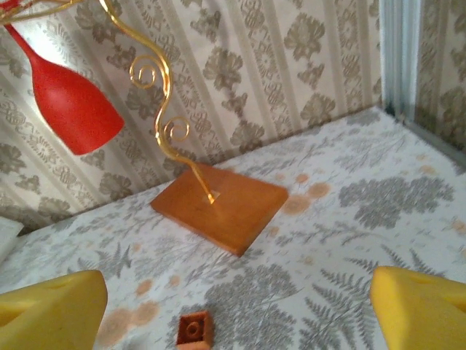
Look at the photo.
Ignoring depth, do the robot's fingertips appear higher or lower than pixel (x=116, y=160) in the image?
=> lower
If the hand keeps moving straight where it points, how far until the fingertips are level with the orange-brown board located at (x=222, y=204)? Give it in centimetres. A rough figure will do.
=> 30 cm
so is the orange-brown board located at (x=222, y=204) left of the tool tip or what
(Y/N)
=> Y
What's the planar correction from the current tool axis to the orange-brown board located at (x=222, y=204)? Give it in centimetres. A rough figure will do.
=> 2 cm to the left, then 15 cm down
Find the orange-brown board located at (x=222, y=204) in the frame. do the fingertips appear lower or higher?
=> lower
